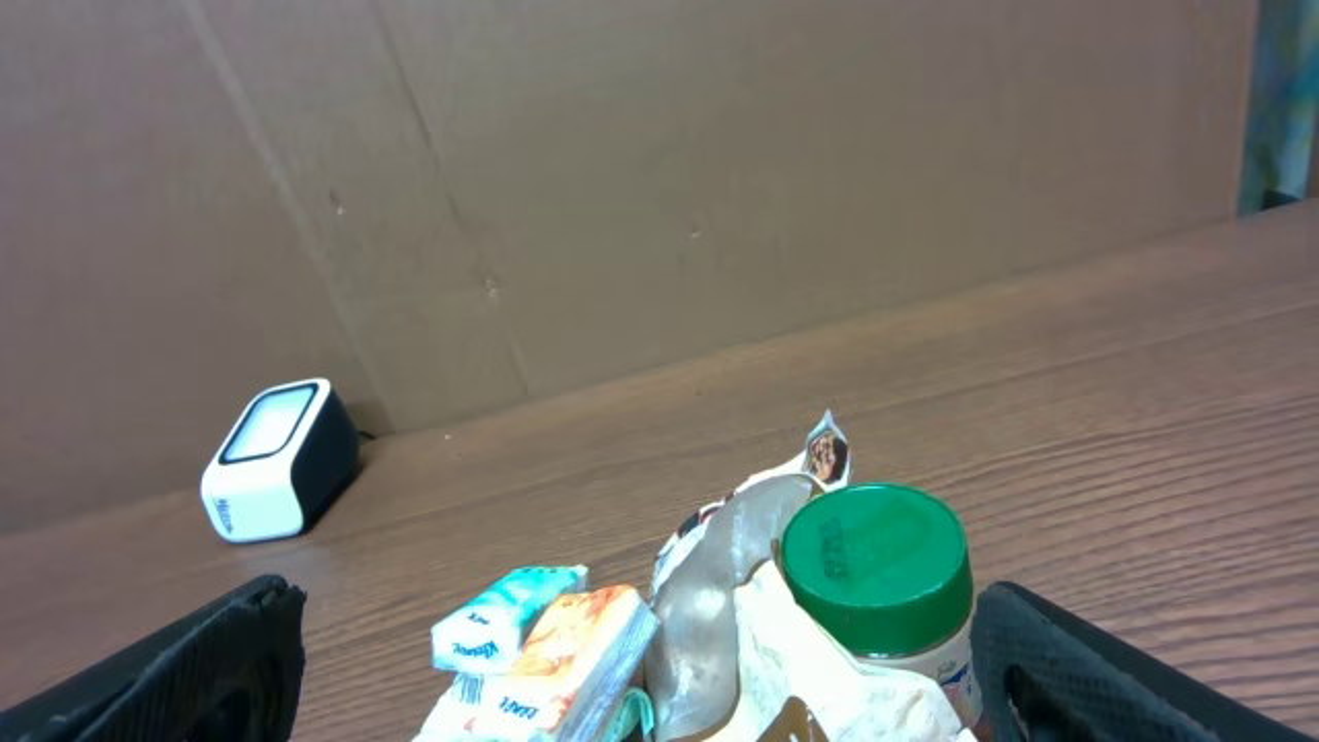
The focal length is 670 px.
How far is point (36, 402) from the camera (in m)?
0.67
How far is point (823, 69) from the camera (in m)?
0.53
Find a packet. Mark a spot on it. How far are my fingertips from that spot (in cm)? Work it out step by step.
Where the fingertips would meet: at (652, 613), depth ≈ 9.5 cm
Packet: at (479, 635), depth ≈ 30.8 cm
Ahead = object depth - fingertip depth = 30.8 - 9.5 = 21.3 cm
Right of the fingertips ≈ -8.1 cm
Down from the fingertips ≈ 8.9 cm
Total distance = √(ahead² + right² + down²) = √(21.3² + (-8.1)² + 8.9²) = 24.5 cm
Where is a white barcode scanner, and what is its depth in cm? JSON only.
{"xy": [281, 470], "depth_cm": 51.7}
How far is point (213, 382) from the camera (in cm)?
65.5
